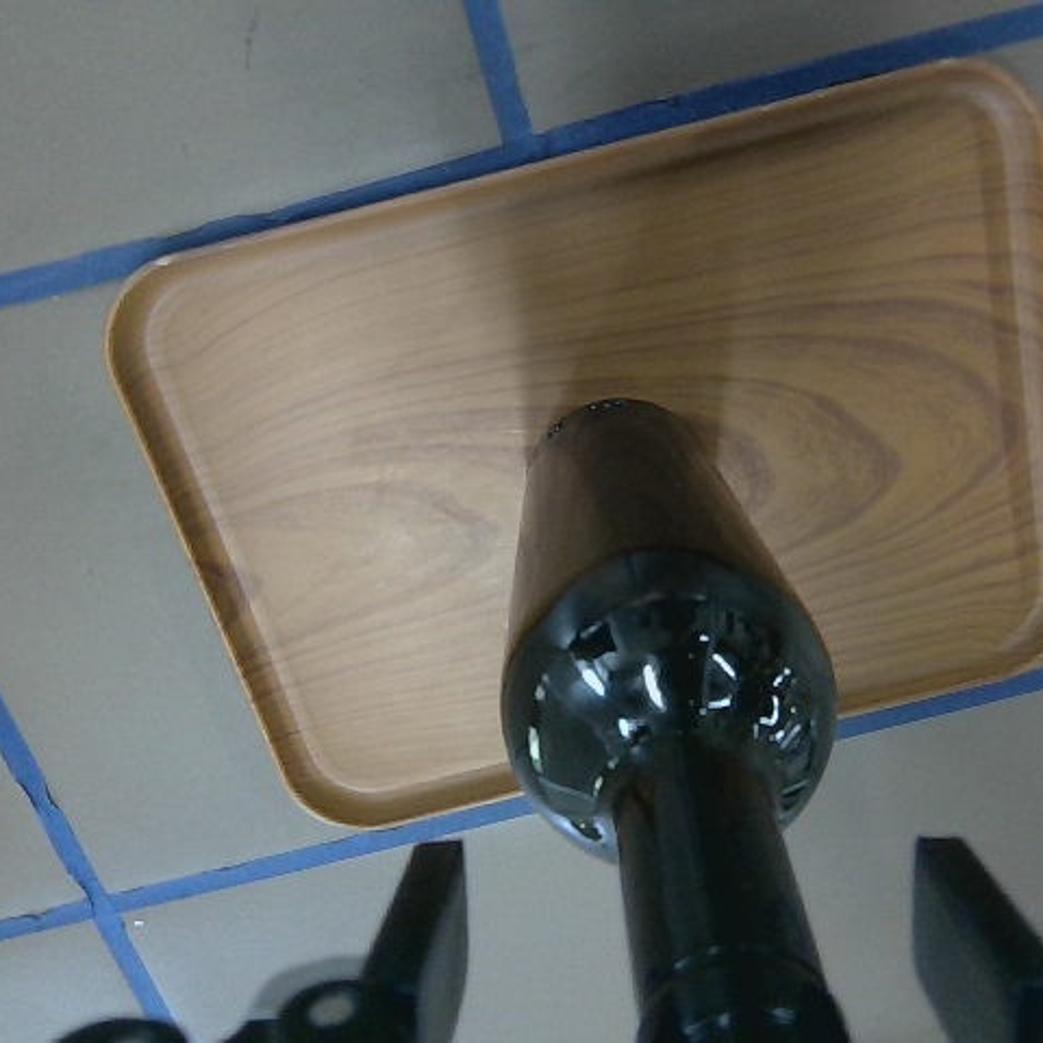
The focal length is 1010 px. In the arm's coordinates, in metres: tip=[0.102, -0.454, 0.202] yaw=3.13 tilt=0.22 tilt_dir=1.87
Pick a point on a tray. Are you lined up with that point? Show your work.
Tray: pixel (815, 272)
Where the gripper would land: (686, 886)
Error right in the picture: about 0.073 m
Error up in the picture: about 0.077 m
Picture right, in the arm's axes = (cos(yaw), sin(yaw)) = (cos(3.13), sin(3.13)) = (-1.000, 0.012)
Picture up, in the arm's axes = (-sin(yaw), cos(yaw)) = (-0.012, -1.000)
Move = error right * picture right + error up * picture up = 0.073 * (-1.000, 0.012) + 0.077 * (-0.012, -1.000) = (-0.074, -0.076) m
Goal = tip + move = (0.102, -0.454) + (-0.074, -0.076) = (0.028, -0.530) m
Distance to move = sqrt((-0.074)^2 + (-0.076)^2) = 0.106 m
Lined up (within 0.02 m)? 0.106 >= 0.02, so no
